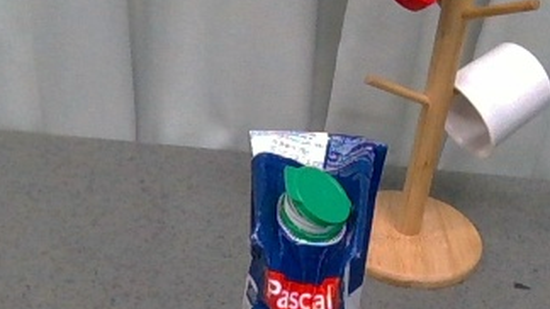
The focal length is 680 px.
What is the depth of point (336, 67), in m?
0.65
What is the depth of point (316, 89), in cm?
69.1
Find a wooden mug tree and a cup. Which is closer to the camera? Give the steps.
Wooden mug tree: at (426, 247), depth ≈ 58.4 cm
Cup: at (501, 87), depth ≈ 51.6 cm
Depths: 51.6 < 58.4
Closer: cup
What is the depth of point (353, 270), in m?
0.30
